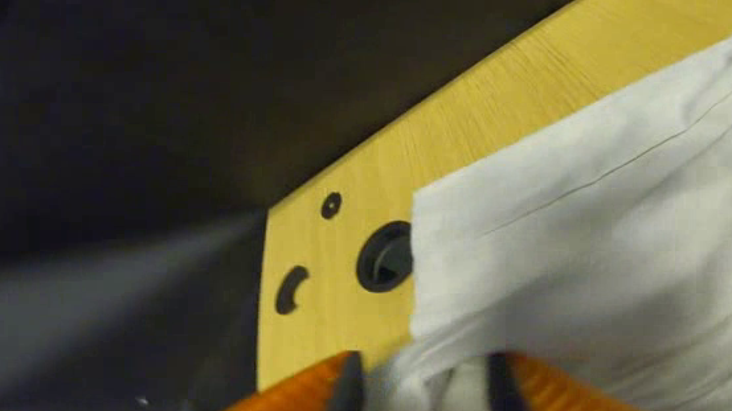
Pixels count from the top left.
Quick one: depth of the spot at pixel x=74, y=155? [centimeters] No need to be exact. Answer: About 22 centimetres
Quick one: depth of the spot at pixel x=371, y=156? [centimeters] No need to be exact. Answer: About 32 centimetres
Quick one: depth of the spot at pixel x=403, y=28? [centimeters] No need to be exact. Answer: About 22 centimetres
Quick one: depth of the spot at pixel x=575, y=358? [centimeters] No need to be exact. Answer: About 14 centimetres
